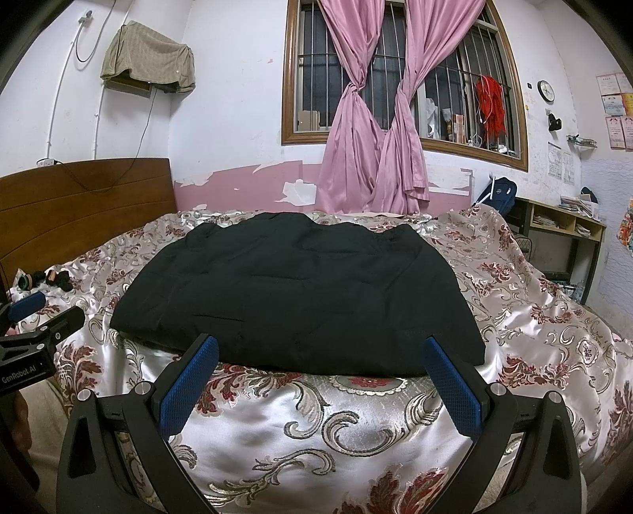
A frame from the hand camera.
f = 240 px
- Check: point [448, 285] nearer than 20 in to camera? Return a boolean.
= True
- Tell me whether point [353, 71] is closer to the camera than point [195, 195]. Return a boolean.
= True
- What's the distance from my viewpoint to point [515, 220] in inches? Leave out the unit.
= 41.7
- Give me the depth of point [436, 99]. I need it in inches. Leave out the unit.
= 47.4
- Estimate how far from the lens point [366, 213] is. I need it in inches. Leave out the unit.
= 55.5
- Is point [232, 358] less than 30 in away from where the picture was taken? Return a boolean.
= True
